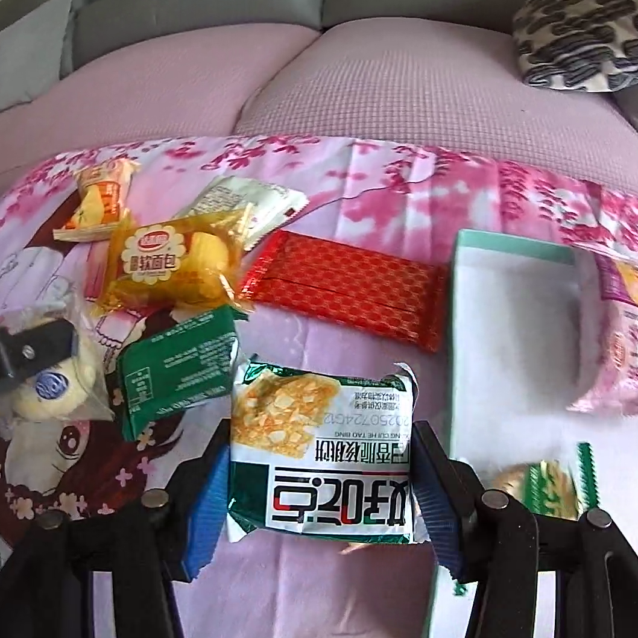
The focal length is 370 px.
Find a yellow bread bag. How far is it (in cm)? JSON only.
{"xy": [169, 267], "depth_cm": 19.3}
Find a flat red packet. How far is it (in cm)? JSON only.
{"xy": [350, 291], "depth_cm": 20.8}
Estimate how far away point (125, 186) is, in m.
0.263
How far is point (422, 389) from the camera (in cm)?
18.4
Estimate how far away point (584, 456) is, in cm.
14.4
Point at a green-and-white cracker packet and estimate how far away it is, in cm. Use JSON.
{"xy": [323, 448], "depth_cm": 10.4}
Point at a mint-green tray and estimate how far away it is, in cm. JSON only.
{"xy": [513, 261], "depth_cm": 20.3}
